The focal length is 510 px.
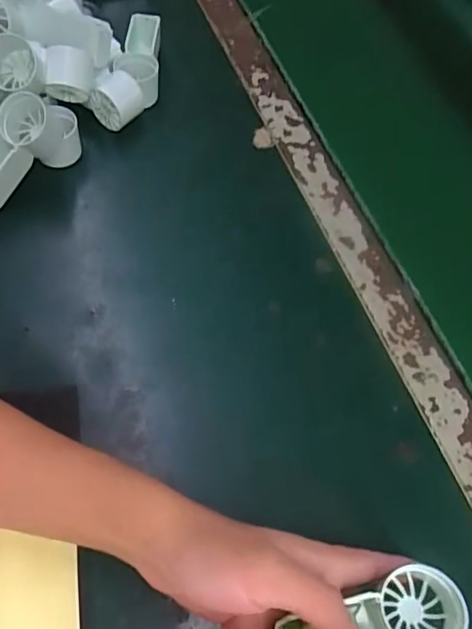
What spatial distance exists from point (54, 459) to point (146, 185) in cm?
25.9

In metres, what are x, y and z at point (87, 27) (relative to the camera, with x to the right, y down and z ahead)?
(-0.130, -0.246, 0.437)

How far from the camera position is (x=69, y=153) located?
42.7 cm

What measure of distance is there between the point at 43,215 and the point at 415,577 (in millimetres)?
375

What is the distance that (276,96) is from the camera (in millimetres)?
515

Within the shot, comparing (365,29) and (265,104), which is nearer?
(265,104)

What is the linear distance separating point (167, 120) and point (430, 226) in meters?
0.848

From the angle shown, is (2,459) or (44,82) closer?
(2,459)

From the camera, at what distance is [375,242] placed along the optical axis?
44.8 centimetres

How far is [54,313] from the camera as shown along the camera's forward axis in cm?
36.7

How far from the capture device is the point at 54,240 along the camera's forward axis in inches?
15.99

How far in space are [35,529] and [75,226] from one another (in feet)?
0.808

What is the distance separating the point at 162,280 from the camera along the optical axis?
39.2 centimetres

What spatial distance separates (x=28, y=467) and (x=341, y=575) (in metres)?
0.177

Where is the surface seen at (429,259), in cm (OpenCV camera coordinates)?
(43.2, -12.2, 120.9)

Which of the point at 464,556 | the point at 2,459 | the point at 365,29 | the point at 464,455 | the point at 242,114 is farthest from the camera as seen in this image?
the point at 365,29

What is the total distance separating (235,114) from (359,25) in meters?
1.051

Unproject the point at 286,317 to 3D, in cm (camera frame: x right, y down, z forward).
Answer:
(3.7, 0.4, 39.1)

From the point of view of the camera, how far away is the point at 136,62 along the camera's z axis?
0.466m

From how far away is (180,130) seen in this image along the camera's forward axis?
475 millimetres

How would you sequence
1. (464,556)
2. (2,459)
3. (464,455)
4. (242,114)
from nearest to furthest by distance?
(2,459)
(464,556)
(464,455)
(242,114)

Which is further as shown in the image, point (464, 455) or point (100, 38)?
point (100, 38)

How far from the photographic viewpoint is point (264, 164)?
463 mm
